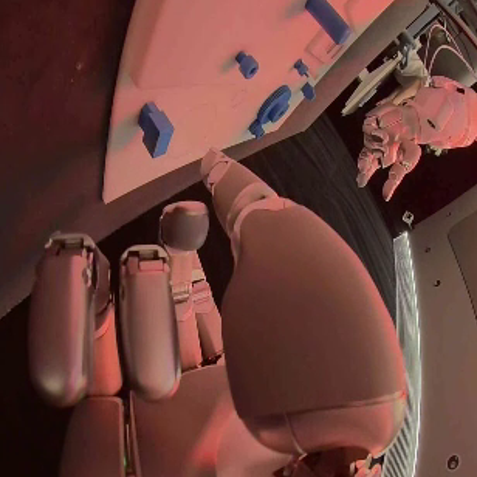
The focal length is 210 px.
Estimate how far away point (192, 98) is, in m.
0.158
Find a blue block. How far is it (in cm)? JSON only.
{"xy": [157, 129], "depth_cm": 12.3}
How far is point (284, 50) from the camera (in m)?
0.177
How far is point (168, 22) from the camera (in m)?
0.074
